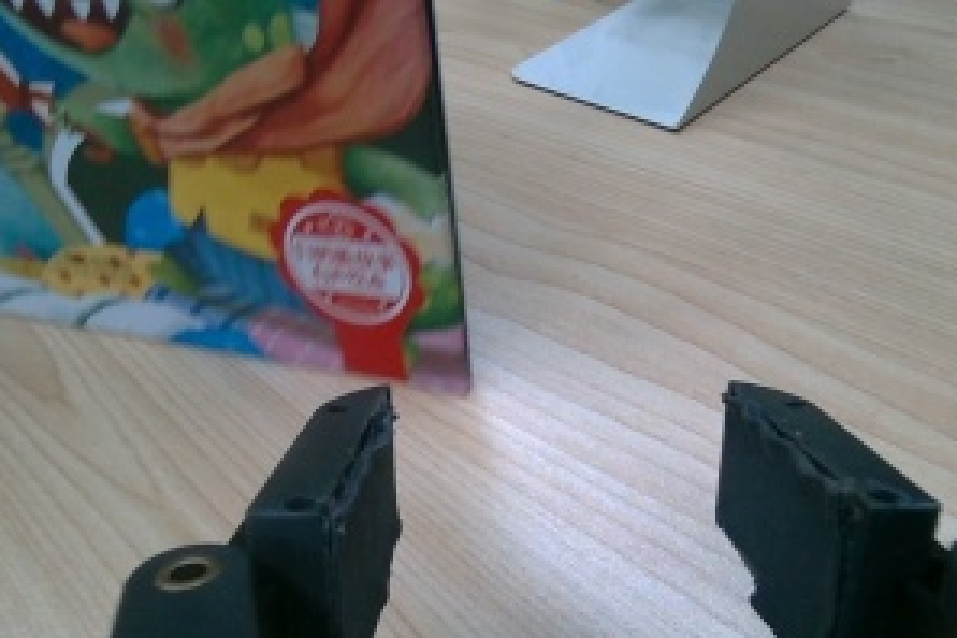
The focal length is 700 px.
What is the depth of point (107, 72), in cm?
15.1
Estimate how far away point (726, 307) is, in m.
0.188
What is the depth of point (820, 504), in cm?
7.3
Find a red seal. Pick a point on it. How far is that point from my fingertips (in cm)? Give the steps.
Where the fingertips would meet: pixel (556, 427), depth ~ 11.2 cm
Red seal: pixel (349, 265), depth ~ 16.2 cm
Forward = object depth - fingertip depth = 16.2 - 11.2 = 5.0 cm
Right of the fingertips ~ -4.4 cm
Down from the fingertips ~ -3.4 cm
Total distance = sqrt(forward**2 + right**2 + down**2) = sqrt(5.0**2 + (-4.4)**2 + (-3.4)**2) = 7.5 cm
